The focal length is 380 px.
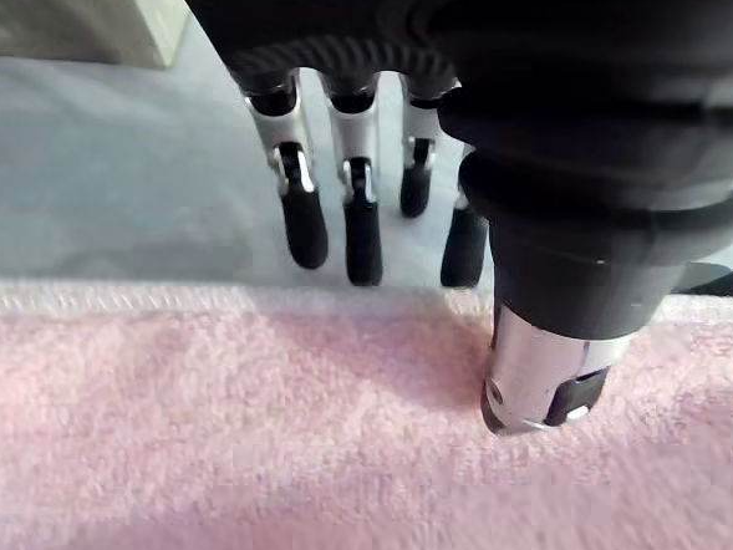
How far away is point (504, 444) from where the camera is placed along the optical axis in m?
0.10

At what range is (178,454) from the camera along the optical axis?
103 millimetres

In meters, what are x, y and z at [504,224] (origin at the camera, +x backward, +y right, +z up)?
(-0.062, 0.023, 0.008)

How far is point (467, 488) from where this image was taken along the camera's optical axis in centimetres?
9.6

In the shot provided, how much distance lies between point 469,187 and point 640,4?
0.108 ft

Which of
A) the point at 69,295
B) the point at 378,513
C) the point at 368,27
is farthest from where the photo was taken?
the point at 69,295

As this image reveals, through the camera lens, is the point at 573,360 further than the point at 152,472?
No

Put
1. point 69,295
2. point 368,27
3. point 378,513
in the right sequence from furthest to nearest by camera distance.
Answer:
point 69,295 > point 378,513 > point 368,27

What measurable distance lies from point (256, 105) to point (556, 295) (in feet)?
0.31

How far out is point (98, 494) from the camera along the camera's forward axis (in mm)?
103

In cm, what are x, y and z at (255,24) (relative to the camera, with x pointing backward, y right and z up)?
(-7.3, -2.1, 4.8)

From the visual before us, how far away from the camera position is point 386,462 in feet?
0.32

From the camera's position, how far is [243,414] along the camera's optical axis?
10.4cm

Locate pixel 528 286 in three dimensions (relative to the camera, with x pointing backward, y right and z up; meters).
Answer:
(-0.067, 0.030, -0.002)

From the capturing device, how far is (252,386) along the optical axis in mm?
105

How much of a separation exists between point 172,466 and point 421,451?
6.7 centimetres

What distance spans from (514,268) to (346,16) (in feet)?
0.17

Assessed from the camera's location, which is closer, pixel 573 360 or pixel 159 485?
pixel 573 360

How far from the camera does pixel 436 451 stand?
0.10 m

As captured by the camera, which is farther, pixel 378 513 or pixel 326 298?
pixel 326 298

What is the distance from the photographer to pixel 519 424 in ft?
0.29
